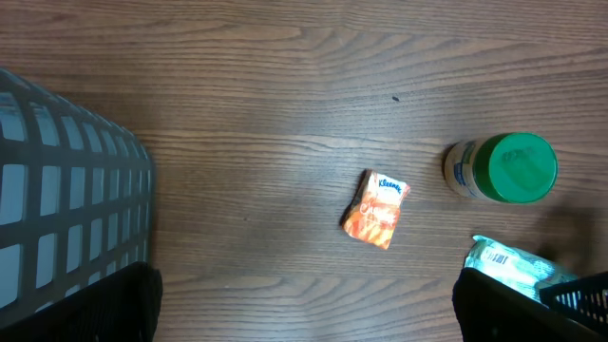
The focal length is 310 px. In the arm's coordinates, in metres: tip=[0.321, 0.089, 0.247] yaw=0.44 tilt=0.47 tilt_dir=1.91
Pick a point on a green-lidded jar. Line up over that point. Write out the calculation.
Green-lidded jar: pixel (501, 166)
Spot straight below the gripper: (292, 204)
Error right in the image ≈ 0.186 m
Error up in the image ≈ 0.042 m
Image right, in the arm's axes = (cos(yaw), sin(yaw)) = (cos(0.44), sin(0.44)) = (0.905, 0.426)
Image up, in the arm's axes = (-sin(yaw), cos(yaw)) = (-0.426, 0.905)
Move = error right × image right + error up × image up = 0.186 × (0.905, 0.426) + 0.042 × (-0.426, 0.905) = (0.150, 0.117) m
Target = tip + move = (0.321, 0.089) + (0.150, 0.117) = (0.471, 0.206) m
Length of the move = √(0.150² + 0.117²) = 0.190 m
Lined up before moving (within 0.02 m)? 0.190 ≥ 0.02, so no
